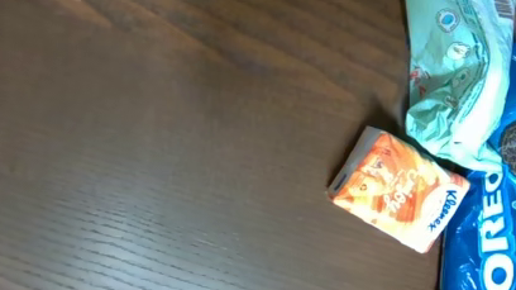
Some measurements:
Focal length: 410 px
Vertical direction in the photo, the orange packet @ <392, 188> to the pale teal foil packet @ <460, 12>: up.
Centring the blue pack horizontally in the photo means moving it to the left.
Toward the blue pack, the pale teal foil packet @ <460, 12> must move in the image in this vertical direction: down.
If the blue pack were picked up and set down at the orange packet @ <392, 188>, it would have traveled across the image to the left.
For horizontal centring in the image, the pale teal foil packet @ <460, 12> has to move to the left.
